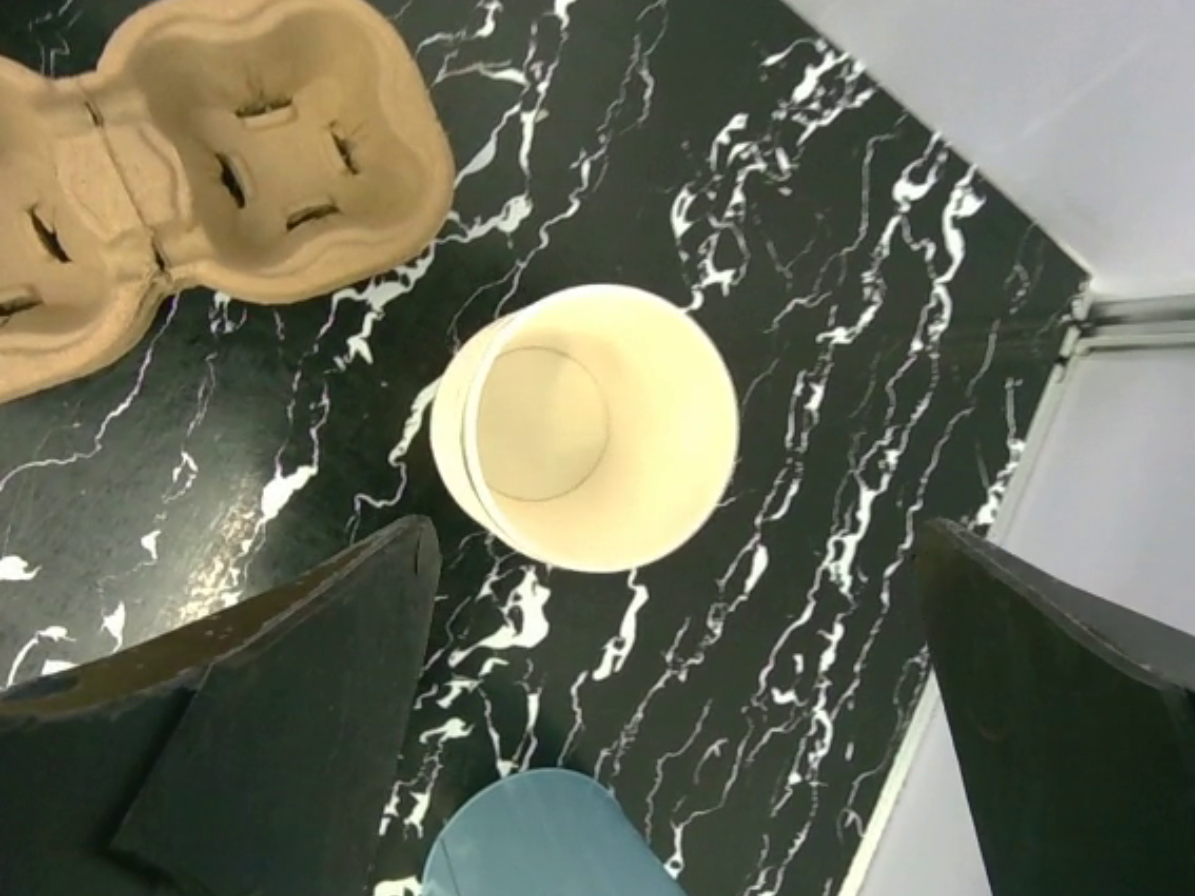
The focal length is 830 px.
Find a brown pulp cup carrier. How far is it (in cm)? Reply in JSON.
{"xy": [249, 150], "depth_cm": 32.3}
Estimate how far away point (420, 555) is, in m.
0.14
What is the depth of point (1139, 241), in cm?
51.2
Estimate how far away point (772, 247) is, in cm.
45.5
